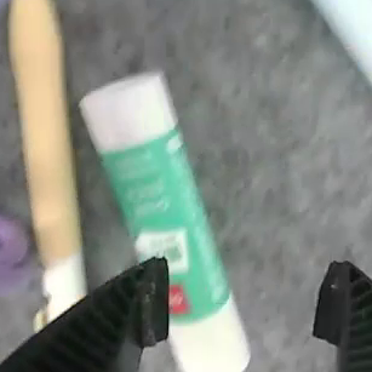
the glue stick at 159,217 depth from viewpoint: 14.1 cm
the point at 250,188 distance from lens: 15.1 cm
sensor-to-point at 223,339 distance: 15.4 cm
depth at the point at 176,184: 13.9 cm
the point at 96,173 camera depth: 14.6 cm
line length the glue stick at 159,217 to the point at 223,339: 4.2 cm
distance from camera to the point at 6,253: 14.9 cm
